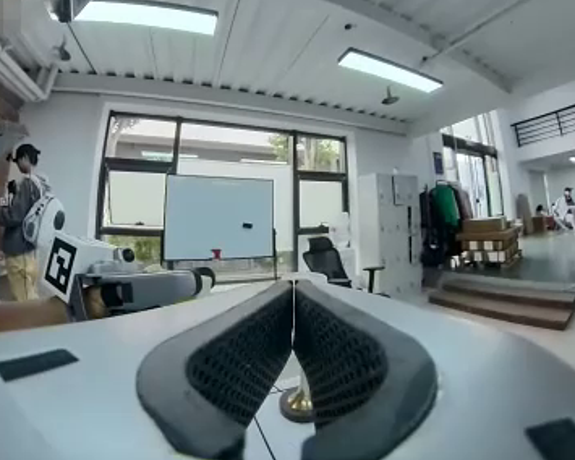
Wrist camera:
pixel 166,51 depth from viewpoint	185.9 cm
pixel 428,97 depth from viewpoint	286.7 cm
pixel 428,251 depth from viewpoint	357.1 cm
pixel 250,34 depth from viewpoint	170.6 cm
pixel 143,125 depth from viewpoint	275.1 cm
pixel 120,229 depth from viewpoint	283.8 cm
